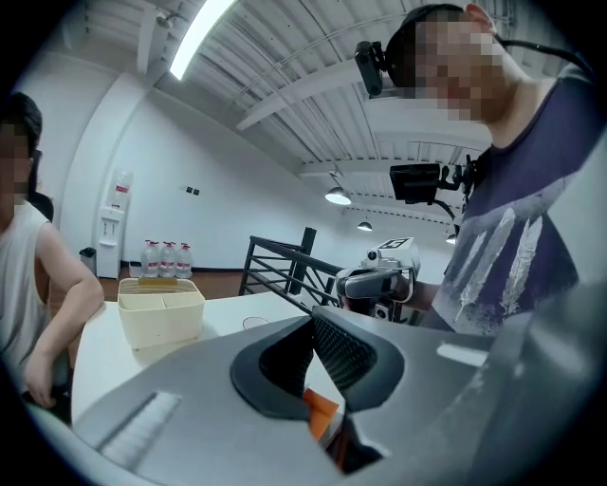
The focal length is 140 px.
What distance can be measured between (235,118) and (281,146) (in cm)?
101.2

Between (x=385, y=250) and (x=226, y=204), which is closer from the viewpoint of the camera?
(x=385, y=250)

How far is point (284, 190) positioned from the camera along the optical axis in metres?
2.859

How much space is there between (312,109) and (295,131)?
22.96 inches

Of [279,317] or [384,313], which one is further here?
[279,317]

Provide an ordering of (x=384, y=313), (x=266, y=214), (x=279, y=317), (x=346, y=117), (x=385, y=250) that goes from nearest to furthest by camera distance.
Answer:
(x=384, y=313)
(x=385, y=250)
(x=279, y=317)
(x=346, y=117)
(x=266, y=214)

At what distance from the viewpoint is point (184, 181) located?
1.555m

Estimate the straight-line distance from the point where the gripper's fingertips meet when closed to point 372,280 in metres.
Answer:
0.084

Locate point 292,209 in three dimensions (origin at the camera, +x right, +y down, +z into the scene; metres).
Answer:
(-0.292, -0.719, 3.126)

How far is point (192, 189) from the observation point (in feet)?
5.450

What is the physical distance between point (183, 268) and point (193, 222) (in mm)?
664

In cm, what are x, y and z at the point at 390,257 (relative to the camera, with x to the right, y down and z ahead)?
(13.8, 2.6, 21.4)

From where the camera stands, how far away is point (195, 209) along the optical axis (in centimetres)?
175.5

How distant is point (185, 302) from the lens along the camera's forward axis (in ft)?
0.913

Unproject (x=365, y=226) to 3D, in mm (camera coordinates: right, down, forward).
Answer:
(1491, -380, 3410)

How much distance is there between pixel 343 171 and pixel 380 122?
1073 mm

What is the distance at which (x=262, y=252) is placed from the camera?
2.585 metres

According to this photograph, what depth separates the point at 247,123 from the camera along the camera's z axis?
65.73 inches

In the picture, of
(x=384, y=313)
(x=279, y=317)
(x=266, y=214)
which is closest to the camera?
(x=384, y=313)

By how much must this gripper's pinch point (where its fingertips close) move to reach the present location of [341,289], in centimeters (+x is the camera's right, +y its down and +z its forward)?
(3.4, 0.3, 4.9)

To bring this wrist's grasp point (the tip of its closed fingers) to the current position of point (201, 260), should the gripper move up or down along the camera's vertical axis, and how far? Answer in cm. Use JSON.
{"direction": "down", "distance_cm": 23.9}

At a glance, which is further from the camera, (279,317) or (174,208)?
(174,208)

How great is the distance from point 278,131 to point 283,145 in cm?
40.2

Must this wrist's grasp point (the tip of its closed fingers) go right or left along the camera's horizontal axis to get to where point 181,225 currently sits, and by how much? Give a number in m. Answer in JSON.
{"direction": "left", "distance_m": 1.745}

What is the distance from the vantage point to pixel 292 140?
2.236m

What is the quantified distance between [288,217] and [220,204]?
4.717ft

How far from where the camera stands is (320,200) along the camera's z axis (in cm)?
376.4
